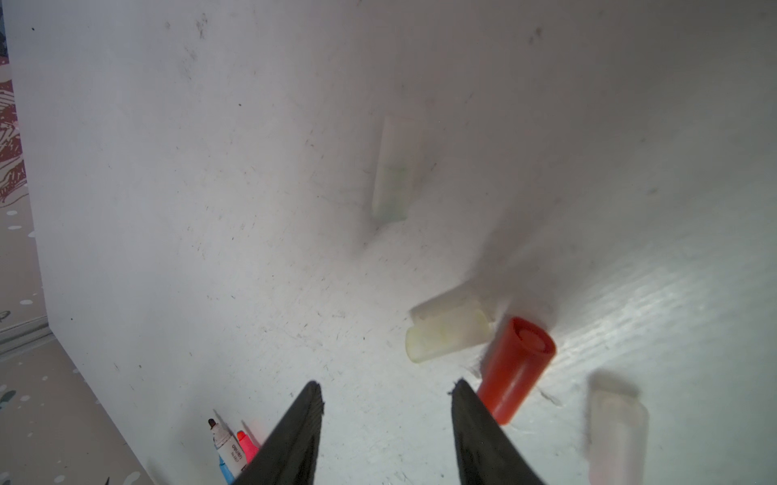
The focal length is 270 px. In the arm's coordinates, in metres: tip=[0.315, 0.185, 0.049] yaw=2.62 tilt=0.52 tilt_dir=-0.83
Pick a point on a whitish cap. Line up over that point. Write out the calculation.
Whitish cap: at (447, 336)
Where the gripper would land: (429, 330)
Gap right in the picture ≈ 0.009 m
Gap up in the picture ≈ 0.000 m
Picture right, in the arm's axes = (cos(yaw), sin(yaw)) = (cos(2.62), sin(2.62)) = (-0.867, 0.498)
Picture up, in the arm's axes = (-sin(yaw), cos(yaw)) = (-0.498, -0.867)
Move = gap right * picture right + gap up * picture up = 0.009 * (-0.867, 0.498) + 0.000 * (-0.498, -0.867) = (-0.008, 0.004) m
New position = tip + move = (0.315, 0.185) + (-0.008, 0.004) = (0.307, 0.189) m
Distance to move = sqrt((-0.008)^2 + 0.004^2) = 0.009 m
Lined up before the move (within 0.02 m)? 0.009 < 0.02, so yes
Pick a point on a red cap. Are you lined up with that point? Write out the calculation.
Red cap: at (515, 365)
Where the gripper would land: (429, 330)
Gap right in the picture ≈ 0.037 m
Gap up in the picture ≈ 0.005 m, ignoring height (the point only appears below the landing spot because of the viewpoint)
Picture right, in the arm's axes = (cos(yaw), sin(yaw)) = (cos(2.62), sin(2.62)) = (-0.867, 0.498)
Picture up, in the arm's axes = (-sin(yaw), cos(yaw)) = (-0.498, -0.867)
Move = gap right * picture right + gap up * picture up = 0.037 * (-0.867, 0.498) + 0.005 * (-0.498, -0.867) = (-0.035, 0.014) m
New position = tip + move = (0.315, 0.185) + (-0.035, 0.014) = (0.280, 0.199) m
Distance to move = sqrt((-0.035)^2 + 0.014^2) = 0.038 m
Lined up (within 0.02 m)? 0.038 >= 0.02, so no
